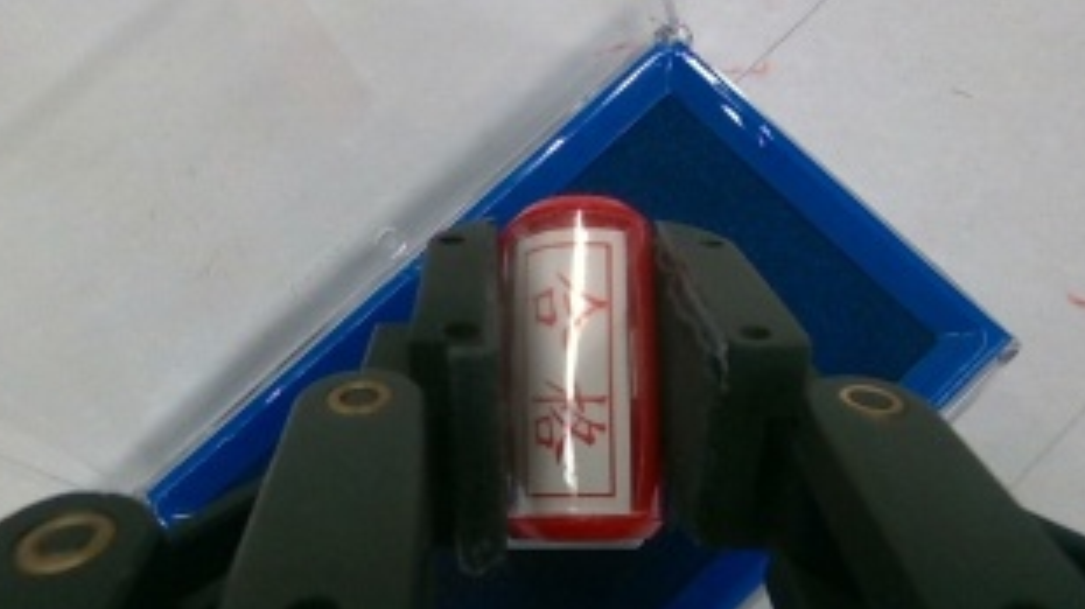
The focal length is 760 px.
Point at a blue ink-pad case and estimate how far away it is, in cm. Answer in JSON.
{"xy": [834, 281], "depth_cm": 13.4}
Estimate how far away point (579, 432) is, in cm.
9.9
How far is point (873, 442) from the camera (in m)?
0.073
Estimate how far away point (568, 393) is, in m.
0.100
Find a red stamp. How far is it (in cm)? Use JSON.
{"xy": [579, 369], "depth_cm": 10.1}
